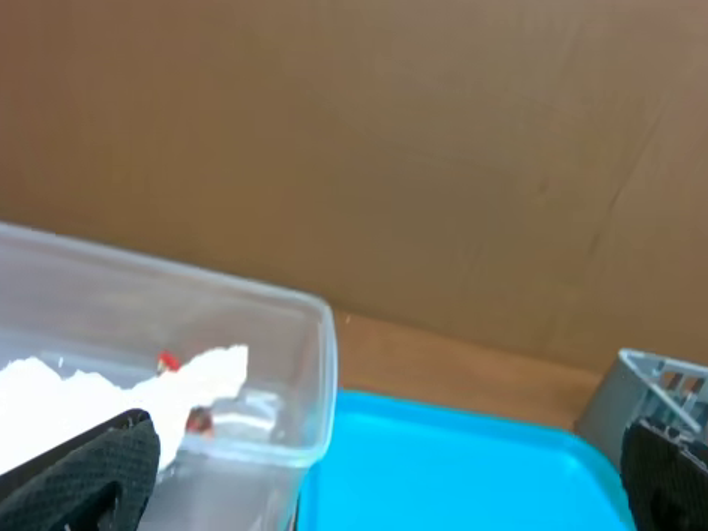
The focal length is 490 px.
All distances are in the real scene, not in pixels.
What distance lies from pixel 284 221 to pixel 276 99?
145 millimetres

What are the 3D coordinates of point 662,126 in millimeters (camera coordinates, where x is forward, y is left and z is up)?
(560, -375, 169)

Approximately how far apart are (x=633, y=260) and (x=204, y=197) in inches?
22.24

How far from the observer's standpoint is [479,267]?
2.078 ft

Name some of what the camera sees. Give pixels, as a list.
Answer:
- clear plastic tub (305, 342)

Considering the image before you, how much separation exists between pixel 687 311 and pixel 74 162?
2.736ft

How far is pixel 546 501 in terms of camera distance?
408 mm

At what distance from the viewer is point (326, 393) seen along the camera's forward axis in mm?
296

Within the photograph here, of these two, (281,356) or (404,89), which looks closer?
(281,356)

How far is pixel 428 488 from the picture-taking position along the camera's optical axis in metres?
0.389

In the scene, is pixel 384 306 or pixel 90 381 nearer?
pixel 90 381

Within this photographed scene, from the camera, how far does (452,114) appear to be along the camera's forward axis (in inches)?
22.26

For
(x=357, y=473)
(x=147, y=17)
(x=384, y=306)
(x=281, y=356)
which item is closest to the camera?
(x=357, y=473)

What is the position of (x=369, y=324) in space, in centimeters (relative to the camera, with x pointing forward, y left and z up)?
(63.9, -2.2, -7.7)

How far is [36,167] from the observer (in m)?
0.621

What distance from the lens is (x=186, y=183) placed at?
614 mm

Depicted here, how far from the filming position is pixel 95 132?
0.601 metres

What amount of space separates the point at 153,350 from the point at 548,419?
0.422 metres
